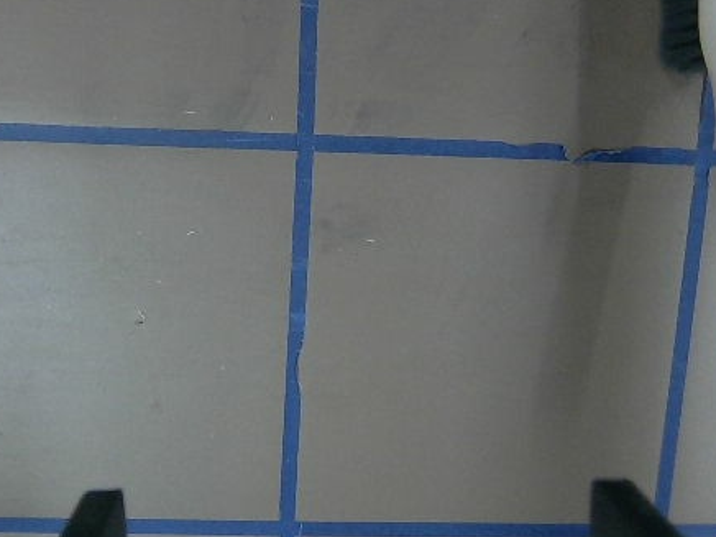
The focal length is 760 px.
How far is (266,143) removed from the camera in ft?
1.419

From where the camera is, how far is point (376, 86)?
434 mm

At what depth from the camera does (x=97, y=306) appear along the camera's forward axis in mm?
438

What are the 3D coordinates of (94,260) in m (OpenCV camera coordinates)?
(-0.153, -0.005, 0.433)

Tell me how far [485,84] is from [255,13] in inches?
5.42

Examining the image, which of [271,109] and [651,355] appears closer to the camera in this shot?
[271,109]

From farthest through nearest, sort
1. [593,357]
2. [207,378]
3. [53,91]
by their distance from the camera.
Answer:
[593,357] → [207,378] → [53,91]

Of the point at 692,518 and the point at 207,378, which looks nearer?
the point at 207,378

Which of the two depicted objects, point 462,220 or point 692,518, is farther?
point 692,518

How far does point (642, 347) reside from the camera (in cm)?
48.8

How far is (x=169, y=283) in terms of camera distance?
44.1 cm

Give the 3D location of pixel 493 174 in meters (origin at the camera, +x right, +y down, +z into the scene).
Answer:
(0.079, -0.055, 0.453)

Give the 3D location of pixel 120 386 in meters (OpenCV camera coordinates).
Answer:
(-0.142, 0.071, 0.450)

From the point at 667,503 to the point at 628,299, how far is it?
0.139m

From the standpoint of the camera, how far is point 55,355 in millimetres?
441

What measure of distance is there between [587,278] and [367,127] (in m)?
0.162

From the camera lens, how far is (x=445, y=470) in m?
0.488

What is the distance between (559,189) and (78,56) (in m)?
0.288

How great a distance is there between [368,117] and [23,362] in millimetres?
248

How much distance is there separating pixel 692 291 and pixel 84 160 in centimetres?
37.2

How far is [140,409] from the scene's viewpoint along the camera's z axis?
0.454m

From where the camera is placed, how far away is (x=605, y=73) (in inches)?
17.71

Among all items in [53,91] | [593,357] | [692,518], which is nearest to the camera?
[53,91]
